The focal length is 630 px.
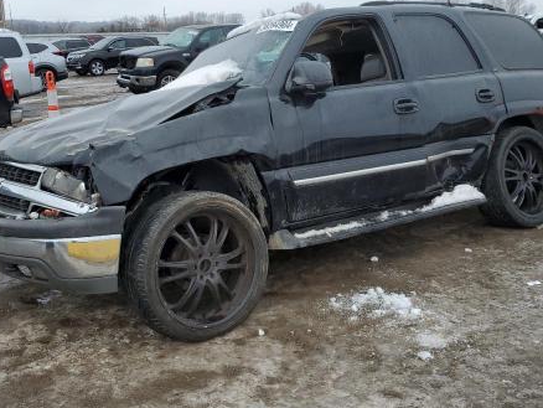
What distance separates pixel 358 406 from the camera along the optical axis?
2.76 m

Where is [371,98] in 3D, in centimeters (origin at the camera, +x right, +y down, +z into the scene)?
(66, -70, 413)

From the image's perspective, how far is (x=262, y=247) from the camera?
141 inches

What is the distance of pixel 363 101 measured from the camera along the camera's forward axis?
4095mm

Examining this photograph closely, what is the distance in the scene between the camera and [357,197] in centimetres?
407

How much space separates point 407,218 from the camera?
429 centimetres

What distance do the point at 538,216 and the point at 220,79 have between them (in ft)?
9.42

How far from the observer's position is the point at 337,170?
12.9 feet

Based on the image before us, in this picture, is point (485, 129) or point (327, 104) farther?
point (485, 129)

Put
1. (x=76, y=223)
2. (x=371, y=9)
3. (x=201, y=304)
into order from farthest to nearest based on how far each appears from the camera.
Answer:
(x=371, y=9)
(x=201, y=304)
(x=76, y=223)

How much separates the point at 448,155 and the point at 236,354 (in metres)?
2.21

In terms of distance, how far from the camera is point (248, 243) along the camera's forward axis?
3.57 metres

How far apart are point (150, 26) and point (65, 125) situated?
7395 centimetres

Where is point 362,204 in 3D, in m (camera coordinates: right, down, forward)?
(0.60, 0.00, 4.12)

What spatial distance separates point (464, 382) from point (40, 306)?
259 cm

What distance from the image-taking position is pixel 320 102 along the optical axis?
3.91m

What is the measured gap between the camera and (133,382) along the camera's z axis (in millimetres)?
3056

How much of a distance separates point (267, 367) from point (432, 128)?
218 cm

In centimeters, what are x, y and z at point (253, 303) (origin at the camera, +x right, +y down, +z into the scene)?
(-10, 57, 359)

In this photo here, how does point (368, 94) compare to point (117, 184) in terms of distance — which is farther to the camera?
point (368, 94)

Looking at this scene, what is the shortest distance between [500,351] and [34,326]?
261 centimetres

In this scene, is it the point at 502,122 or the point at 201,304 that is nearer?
the point at 201,304

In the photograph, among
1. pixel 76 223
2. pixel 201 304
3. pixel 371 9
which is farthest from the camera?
pixel 371 9
